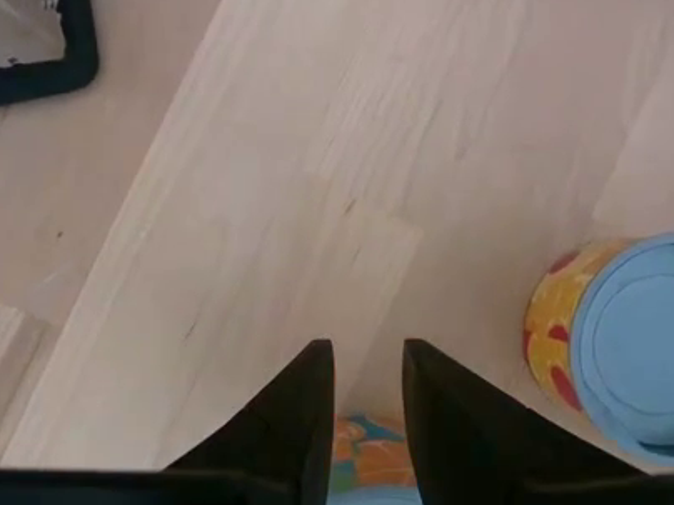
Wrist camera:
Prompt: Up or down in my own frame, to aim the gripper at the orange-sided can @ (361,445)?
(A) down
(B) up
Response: A

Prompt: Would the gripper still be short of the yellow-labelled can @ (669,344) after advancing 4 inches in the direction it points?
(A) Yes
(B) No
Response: B

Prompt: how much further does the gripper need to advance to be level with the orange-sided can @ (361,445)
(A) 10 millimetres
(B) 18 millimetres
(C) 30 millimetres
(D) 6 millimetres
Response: C

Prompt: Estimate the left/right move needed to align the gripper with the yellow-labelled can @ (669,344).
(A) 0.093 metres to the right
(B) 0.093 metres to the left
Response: A

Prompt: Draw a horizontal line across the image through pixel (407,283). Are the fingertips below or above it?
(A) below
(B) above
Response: A

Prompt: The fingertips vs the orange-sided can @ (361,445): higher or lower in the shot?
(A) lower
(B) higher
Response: B

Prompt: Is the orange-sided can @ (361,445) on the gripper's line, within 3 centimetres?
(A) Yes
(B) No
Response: B

